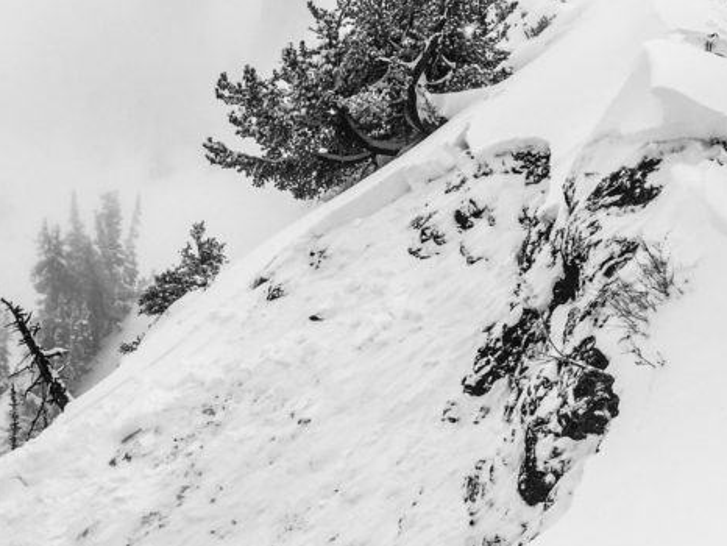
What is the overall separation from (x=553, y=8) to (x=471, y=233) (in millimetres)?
12050

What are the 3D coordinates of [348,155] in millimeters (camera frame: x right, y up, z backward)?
(-492, 2894, -20669)

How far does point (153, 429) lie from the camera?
504 inches

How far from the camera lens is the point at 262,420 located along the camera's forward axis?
12.1m

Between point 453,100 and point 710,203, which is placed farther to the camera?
point 453,100

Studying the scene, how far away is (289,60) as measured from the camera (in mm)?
19020

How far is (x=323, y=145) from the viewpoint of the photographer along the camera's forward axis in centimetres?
2054

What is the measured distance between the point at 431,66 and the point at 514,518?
43.4ft

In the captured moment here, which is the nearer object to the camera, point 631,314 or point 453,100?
point 631,314

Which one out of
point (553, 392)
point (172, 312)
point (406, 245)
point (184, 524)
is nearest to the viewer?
point (553, 392)

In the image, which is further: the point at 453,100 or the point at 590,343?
the point at 453,100

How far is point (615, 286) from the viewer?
9516mm

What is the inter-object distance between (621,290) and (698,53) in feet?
16.7

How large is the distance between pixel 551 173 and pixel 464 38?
7.71 metres

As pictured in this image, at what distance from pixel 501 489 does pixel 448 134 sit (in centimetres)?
890

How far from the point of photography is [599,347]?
9.13 meters

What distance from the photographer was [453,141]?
15533 mm

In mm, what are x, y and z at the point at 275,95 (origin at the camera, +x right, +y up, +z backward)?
(-2269, 4288, -20003)

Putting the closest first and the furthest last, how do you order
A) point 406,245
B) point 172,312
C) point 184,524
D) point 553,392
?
point 553,392
point 184,524
point 406,245
point 172,312

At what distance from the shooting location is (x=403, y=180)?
15.6 meters

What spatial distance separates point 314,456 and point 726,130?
264 inches

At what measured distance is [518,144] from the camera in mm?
13991

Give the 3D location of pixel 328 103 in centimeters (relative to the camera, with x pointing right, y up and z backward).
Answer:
(-95, 393, -1947)
